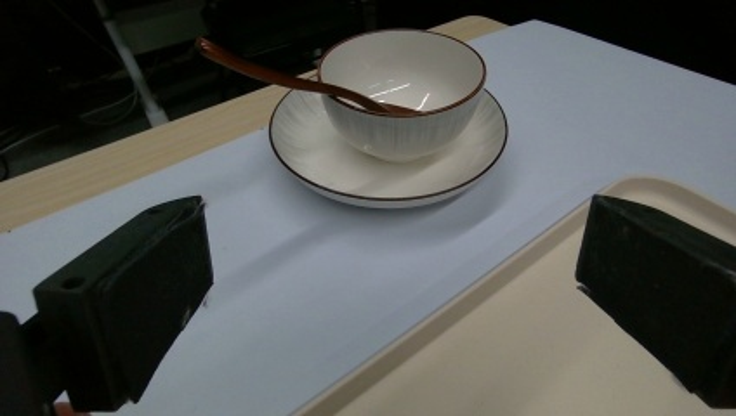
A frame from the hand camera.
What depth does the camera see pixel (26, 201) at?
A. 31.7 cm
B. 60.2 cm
A. 31.7 cm

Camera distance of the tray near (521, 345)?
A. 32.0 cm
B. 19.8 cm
B. 19.8 cm

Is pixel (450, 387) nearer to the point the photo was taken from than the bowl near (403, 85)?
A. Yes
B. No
A. Yes

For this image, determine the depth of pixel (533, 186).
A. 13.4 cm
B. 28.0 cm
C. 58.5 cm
B. 28.0 cm

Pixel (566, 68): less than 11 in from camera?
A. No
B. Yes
A. No

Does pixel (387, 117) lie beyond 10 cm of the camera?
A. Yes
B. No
A. Yes

